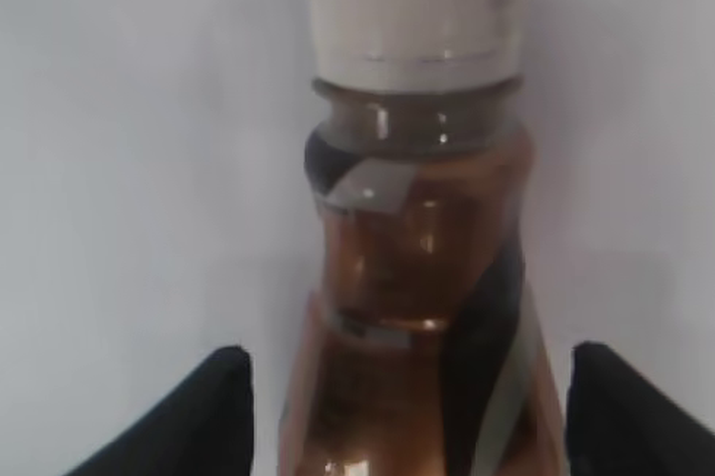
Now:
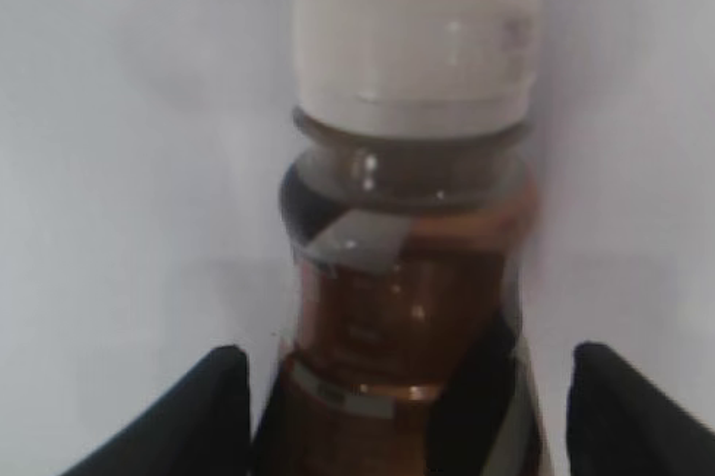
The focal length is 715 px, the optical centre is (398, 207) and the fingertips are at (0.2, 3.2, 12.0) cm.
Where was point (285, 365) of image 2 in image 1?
[314, 308]
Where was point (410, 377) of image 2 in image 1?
[423, 312]
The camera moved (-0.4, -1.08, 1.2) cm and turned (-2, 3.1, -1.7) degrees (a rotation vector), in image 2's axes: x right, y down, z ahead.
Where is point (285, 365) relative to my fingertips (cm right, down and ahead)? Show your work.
Same point in image 1: (314, 308)
Lens distortion: small
Corrected for the turn = (314, 308) rotated by (2, -3.1, 1.7) degrees = (272, 280)
Shift in y = 280 - 365 = -85 px
Pixels from centre = 280 - 207 = 73 px
Depth = (focal length * move down - pixels from centre * move ahead) / shift = (715 * (-1.08) - 73 * 1.2) / (-85) = (-772.2 - 87.6) / (-85) = -859.8 / (-85) = 10.1 cm
Right of the camera = (x - centre x) * depth / focal length = (285 - 398) * 10.1 / 715 = -1.6 cm
Down from the camera = (y - centre y) * depth / focal length = (365 - 207) * 10.1 / 715 = 2.2 cm
Offset = (right, down, depth) - fingertips = (-1.6, 2.2, 10.1) - (0.2, 3.2, 12.0) = (-1.8, -1.0, -1.9) cm
Between the fingers? maybe
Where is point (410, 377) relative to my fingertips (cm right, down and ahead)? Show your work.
Same point in image 1: (423, 312)
Lens distortion: small
Corrected for the turn = (423, 312) rotated by (2, -3.1, 1.7) degrees = (382, 287)
Shift in y = 287 - 377 = -90 px
Pixels from centre = 287 - 207 = 80 px
Depth = (focal length * move down - pixels from centre * move ahead) / shift = (715 * (-1.08) - 80 * 1.2) / (-90) = (-772.2 - 96) / (-90) = -868.2 / (-90) = 9.6 cm
Right of the camera = (x - centre x) * depth / focal length = (410 - 398) * 9.6 / 715 = 0.2 cm
Down from the camera = (y - centre y) * depth / focal length = (377 - 207) * 9.6 / 715 = 2.3 cm
Offset = (right, down, depth) - fingertips = (0.2, 2.3, 9.6) - (0.2, 3.2, 12.0) = (0.0, -0.9, -2.4) cm
Between the fingers? maybe
